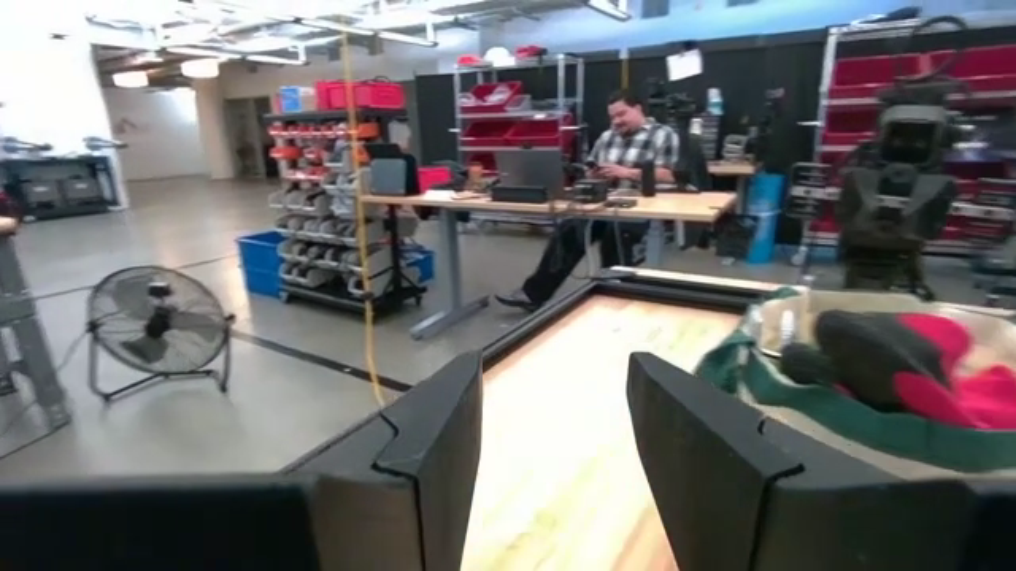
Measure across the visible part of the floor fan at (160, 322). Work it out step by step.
Physical size ≈ 52.1 cm
Edge pixels: (159, 266), (162, 379)
Size in the image = √((162 − 159)² + (379 − 266)²) = 113 px
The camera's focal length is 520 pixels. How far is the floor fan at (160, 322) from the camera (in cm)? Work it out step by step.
Depth = focal length × physical size / size in the image = 520 × 52.1 / 113 = 239.8 cm
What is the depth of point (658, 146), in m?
2.703
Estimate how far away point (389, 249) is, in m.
3.164
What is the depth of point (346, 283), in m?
3.241
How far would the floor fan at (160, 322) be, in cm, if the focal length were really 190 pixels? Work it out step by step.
Depth = focal length × physical size / size in the image = 190 × 52.1 / 113 = 87.6 cm
